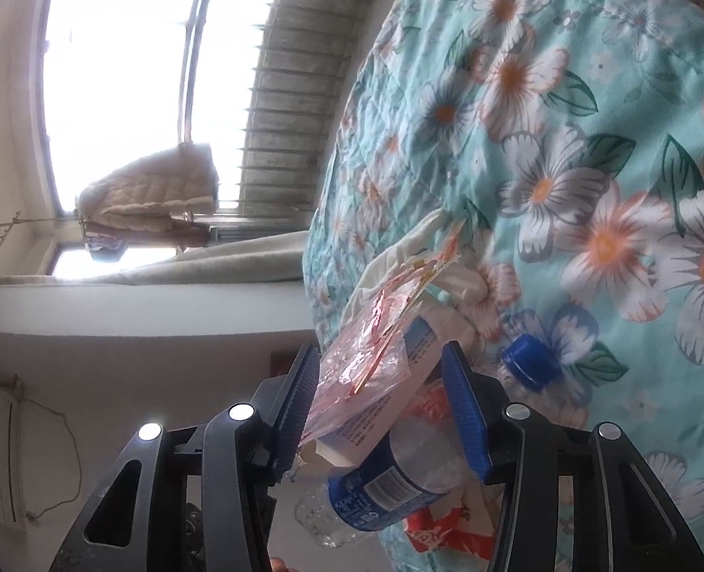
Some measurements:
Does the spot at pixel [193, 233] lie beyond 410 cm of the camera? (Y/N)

N

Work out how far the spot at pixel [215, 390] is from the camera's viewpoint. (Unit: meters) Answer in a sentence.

In camera coordinates, the spot at pixel [215, 390] has a depth of 1.286 m.

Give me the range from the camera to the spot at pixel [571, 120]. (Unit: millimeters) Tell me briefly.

The spot at pixel [571, 120] sits 95 mm from the camera.

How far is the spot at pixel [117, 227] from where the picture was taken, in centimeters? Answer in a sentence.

From the viewpoint of this photo, the spot at pixel [117, 227] is 151.7 cm away.

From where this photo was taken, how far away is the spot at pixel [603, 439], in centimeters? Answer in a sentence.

Along the camera's viewing axis, the spot at pixel [603, 439] is 5.7 cm out.

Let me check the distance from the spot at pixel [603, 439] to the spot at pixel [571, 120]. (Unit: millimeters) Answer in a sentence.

The spot at pixel [571, 120] lies at a distance from the spot at pixel [603, 439] of about 118 mm.

